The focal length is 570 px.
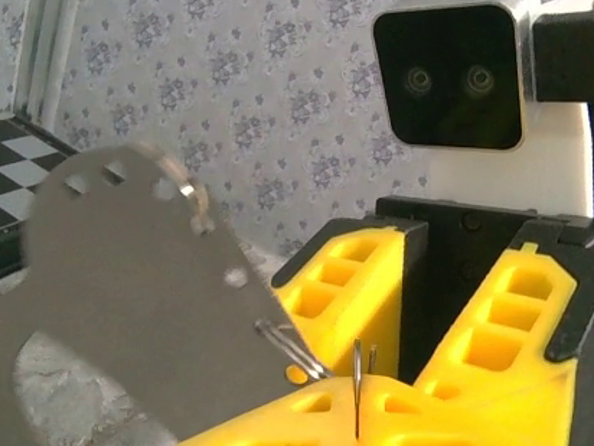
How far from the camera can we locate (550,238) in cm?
13.6

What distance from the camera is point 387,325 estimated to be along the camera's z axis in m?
0.150

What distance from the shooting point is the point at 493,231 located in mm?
156

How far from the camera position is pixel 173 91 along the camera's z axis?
2.501ft

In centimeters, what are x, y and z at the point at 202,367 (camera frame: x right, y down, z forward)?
(-1.7, 2.7, 10.8)

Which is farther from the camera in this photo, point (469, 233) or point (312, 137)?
point (312, 137)

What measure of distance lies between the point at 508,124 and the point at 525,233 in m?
0.031

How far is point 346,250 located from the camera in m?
0.154

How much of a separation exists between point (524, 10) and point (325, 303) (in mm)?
88

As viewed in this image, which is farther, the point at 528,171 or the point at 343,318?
the point at 528,171

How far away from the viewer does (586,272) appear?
0.403ft

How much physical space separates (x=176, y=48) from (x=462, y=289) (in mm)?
656

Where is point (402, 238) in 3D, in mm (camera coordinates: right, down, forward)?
(29, 4, 153)

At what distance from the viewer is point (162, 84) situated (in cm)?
76.5

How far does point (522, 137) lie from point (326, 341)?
3.07 inches

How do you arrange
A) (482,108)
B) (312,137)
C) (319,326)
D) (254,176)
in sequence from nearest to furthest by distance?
(319,326)
(482,108)
(312,137)
(254,176)

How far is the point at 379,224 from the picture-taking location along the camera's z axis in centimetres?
16.3

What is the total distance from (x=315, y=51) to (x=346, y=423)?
0.649 m

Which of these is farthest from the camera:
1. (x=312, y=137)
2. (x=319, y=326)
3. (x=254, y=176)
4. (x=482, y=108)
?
(x=254, y=176)

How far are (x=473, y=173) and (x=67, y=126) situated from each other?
0.788 metres

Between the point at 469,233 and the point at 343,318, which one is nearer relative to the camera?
the point at 343,318

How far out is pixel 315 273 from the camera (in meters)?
0.145

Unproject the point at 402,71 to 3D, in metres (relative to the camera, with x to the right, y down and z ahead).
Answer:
(0.031, -0.044, 0.160)
